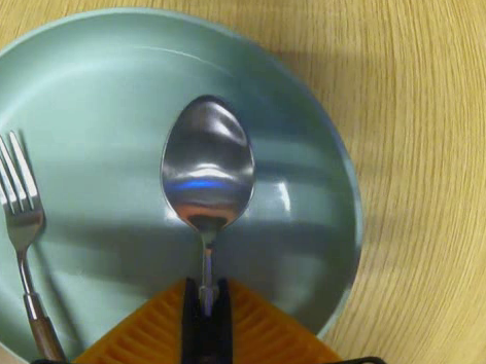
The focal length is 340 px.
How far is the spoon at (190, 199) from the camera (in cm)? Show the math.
Actual size ≈ 3.3 cm
Edges: (164, 191), (238, 215)
Apparent size = √((238 − 164)² + (215 − 191)²) = 78 px
Depth = focal length × actual size / apparent size = 340 × 3.3 / 78 = 14.4 cm
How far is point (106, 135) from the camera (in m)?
0.154
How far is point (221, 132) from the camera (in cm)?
13.9
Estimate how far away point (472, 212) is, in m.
0.146
